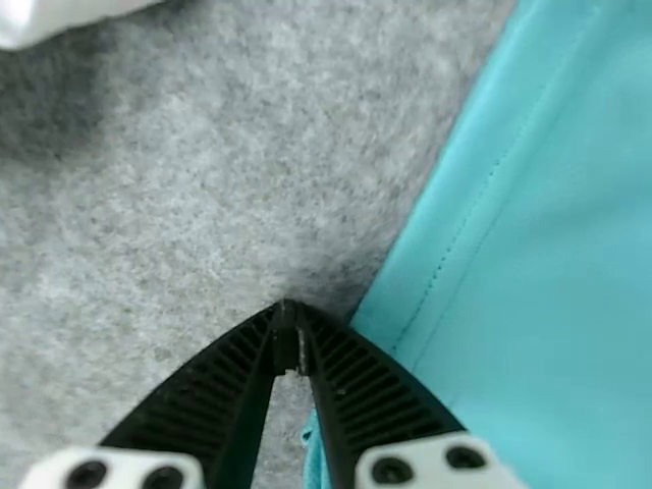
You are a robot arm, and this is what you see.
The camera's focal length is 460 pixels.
**Question:** Tell me how far into the scene point <503, 19> sits, measured from the camera. I need it in inches.
**Answer:** About 3.7 inches from the camera.

**Question:** Depth reading at point <53, 49>? I need it in inches.
**Answer:** I'd say 3.8 inches.

**Question:** Any idea how far point <503, 19> is from point <589, 18>? I need it in inches.
**Answer:** Just about 0.7 inches.

**Question:** Please compute the straight-line distance between point <219, 62> and point <564, 154>. I need it in inches.
**Answer:** Roughly 3.1 inches.

**Question:** How far off is point <157, 52> from whoever took this picture? I need it in inches.
**Answer:** Roughly 3.8 inches from the viewpoint.

**Question:** How far are point <157, 52> and point <53, 49> from each other? I need it in inches.
**Answer:** It's about 0.9 inches.

**Question:** I'd like the distance from the camera to point <219, 62>. I need it in inches.
**Answer:** Around 3.8 inches.

